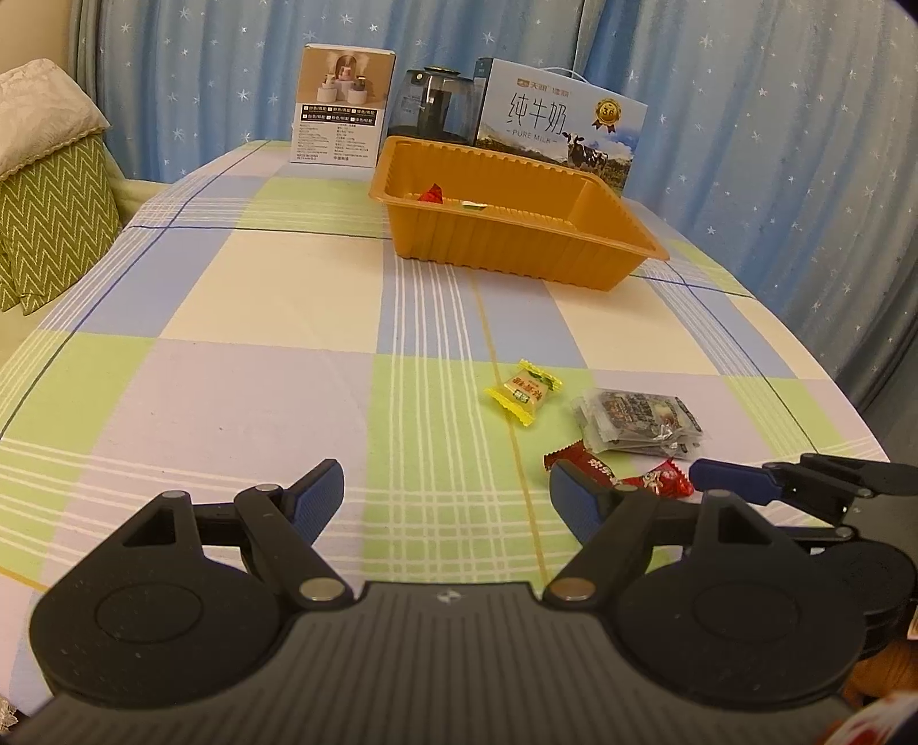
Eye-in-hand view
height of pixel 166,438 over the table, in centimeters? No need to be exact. It's 0 cm up.
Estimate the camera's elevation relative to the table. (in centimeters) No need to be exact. It's 17 cm up.
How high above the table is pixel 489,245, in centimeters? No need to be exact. Its height is 3 cm.
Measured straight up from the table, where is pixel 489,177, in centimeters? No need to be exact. Its height is 4 cm.
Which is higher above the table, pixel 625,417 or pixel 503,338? It's pixel 625,417.
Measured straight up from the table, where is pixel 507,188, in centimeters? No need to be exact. It's 4 cm up.
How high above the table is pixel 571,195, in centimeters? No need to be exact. Its height is 5 cm.
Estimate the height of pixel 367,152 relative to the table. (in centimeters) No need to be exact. It's 2 cm up.
